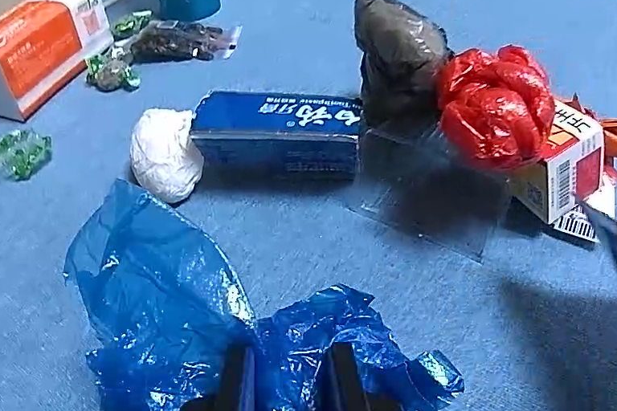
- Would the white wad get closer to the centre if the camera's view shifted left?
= yes
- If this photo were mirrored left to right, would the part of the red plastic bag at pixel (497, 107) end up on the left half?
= yes
